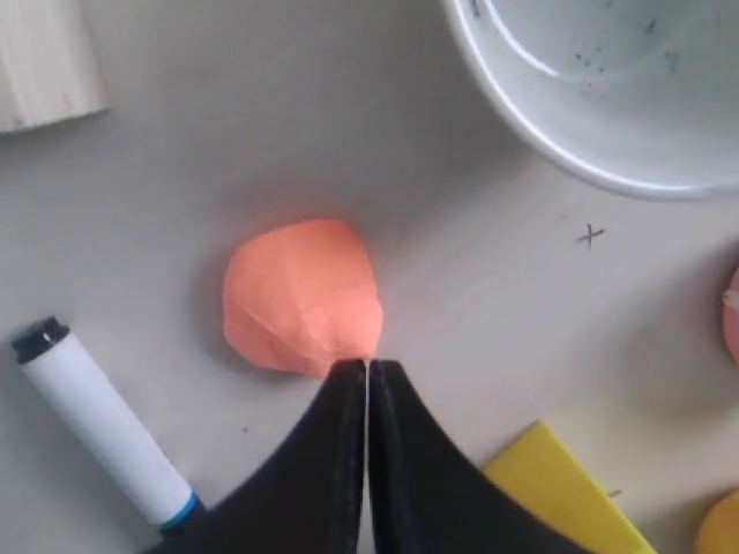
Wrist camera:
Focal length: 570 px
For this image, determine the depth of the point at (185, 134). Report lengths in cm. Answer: 16.1 cm.
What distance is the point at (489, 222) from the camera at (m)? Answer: 0.185 m.
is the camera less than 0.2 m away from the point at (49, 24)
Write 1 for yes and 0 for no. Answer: 1
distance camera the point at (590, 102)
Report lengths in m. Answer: 0.166 m.
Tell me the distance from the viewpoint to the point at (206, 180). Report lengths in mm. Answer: 165 mm.
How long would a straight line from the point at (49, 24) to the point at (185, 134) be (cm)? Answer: 4.8 cm.
